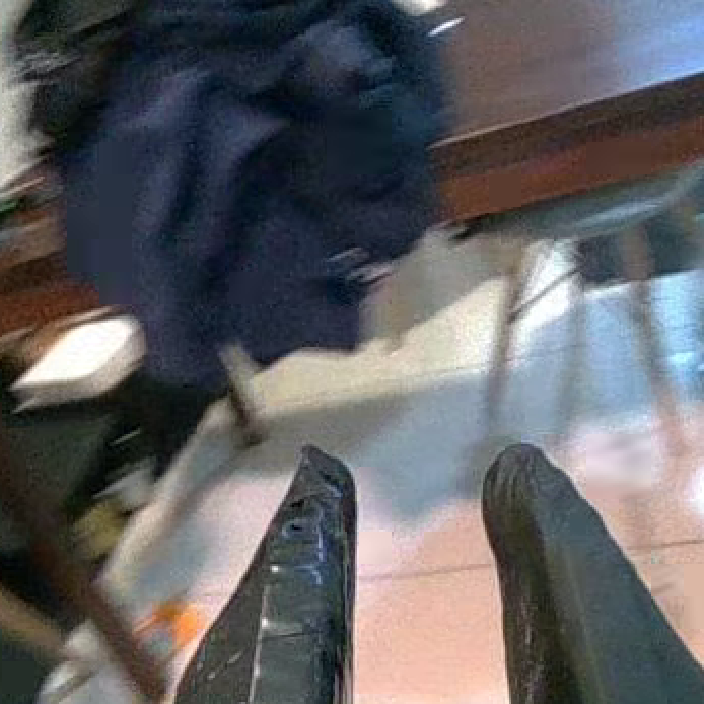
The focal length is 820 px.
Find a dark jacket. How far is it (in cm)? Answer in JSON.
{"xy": [248, 177], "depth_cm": 53.8}
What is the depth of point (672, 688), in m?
0.066
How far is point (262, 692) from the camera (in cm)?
6.4
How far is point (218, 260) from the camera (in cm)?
55.6
